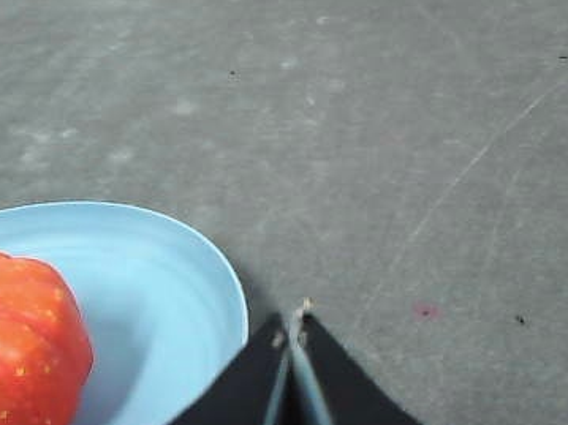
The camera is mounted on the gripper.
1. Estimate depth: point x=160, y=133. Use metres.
0.446
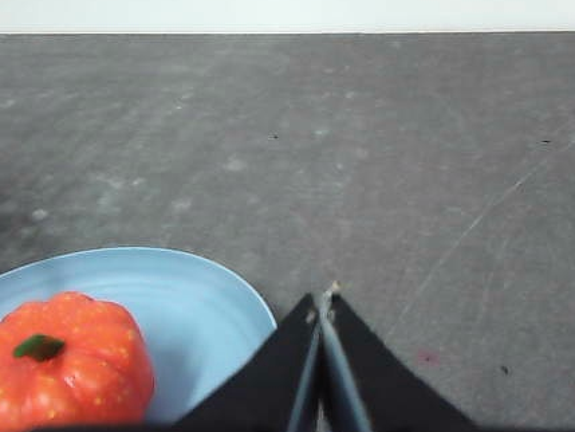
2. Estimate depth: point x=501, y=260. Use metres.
0.361
